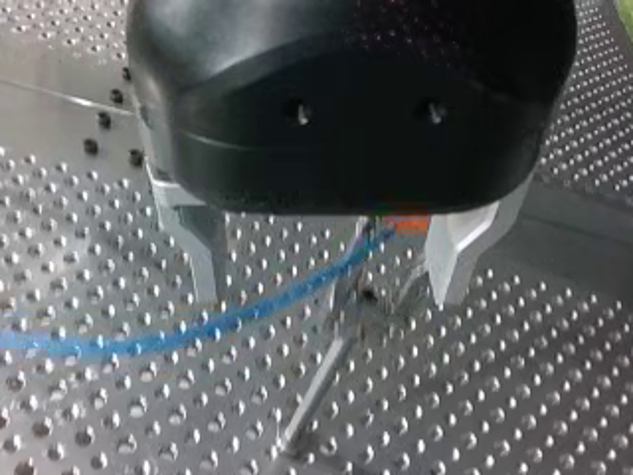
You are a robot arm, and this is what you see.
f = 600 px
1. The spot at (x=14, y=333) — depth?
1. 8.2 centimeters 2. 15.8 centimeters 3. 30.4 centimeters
3
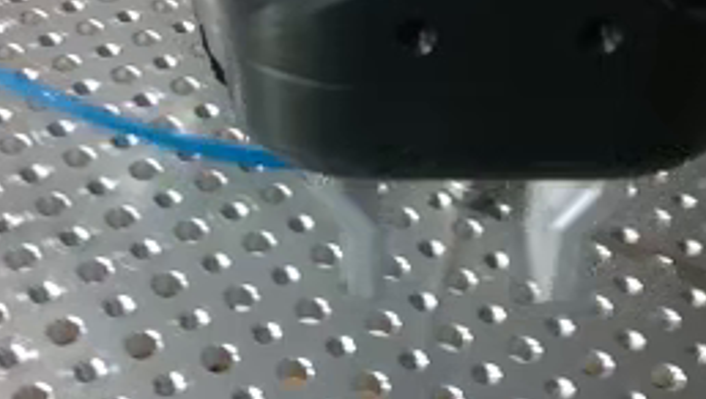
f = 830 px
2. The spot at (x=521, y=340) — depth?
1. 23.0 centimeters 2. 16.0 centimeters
1
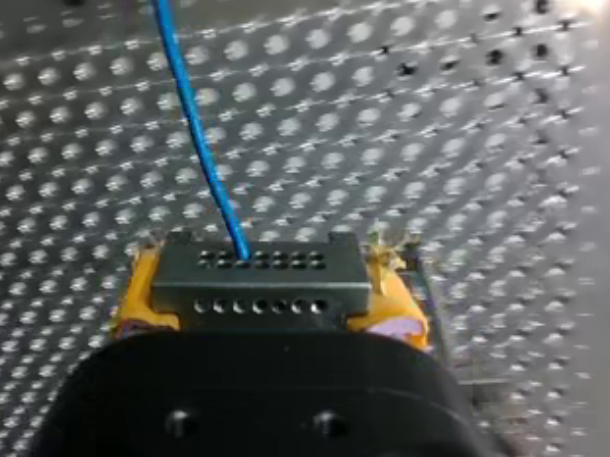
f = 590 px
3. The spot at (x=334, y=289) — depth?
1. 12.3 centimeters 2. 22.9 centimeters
1
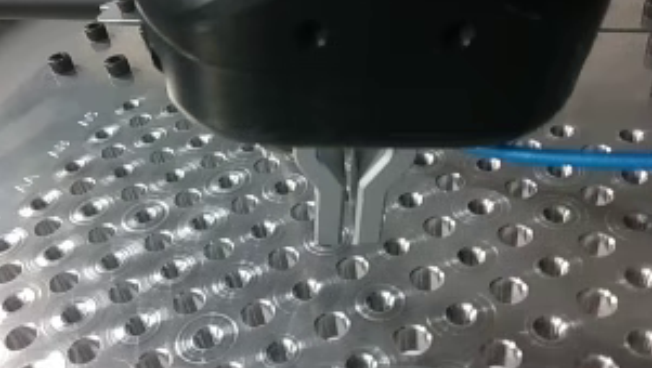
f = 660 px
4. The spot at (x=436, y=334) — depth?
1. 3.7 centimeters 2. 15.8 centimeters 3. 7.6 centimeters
2
